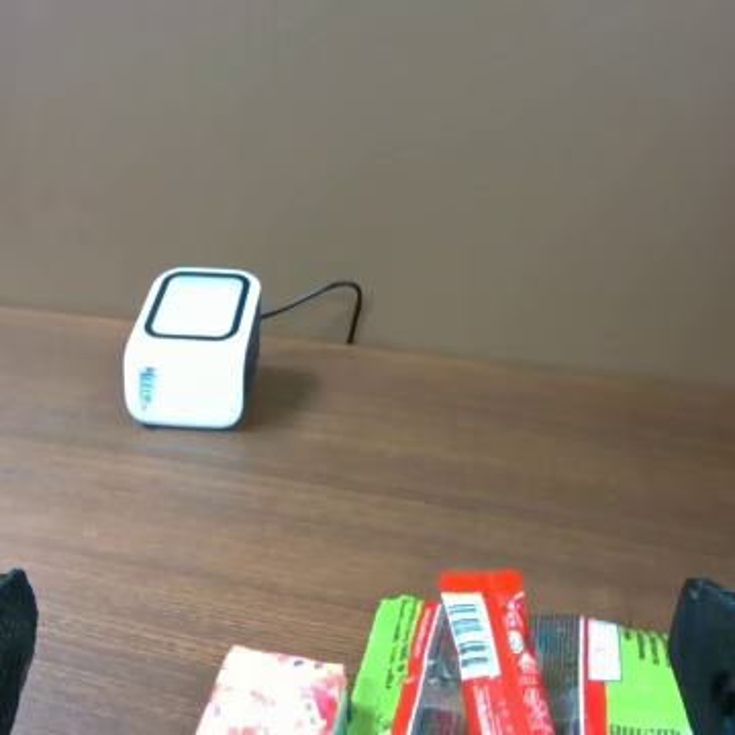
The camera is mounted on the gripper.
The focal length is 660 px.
jaw tips to the red-orange snack packet seen at x=484, y=601 forward along the gripper's pointing direction (mm)	126
the red-orange snack packet seen at x=484, y=601 horizontal offset from tool tip (mm)	right by 51
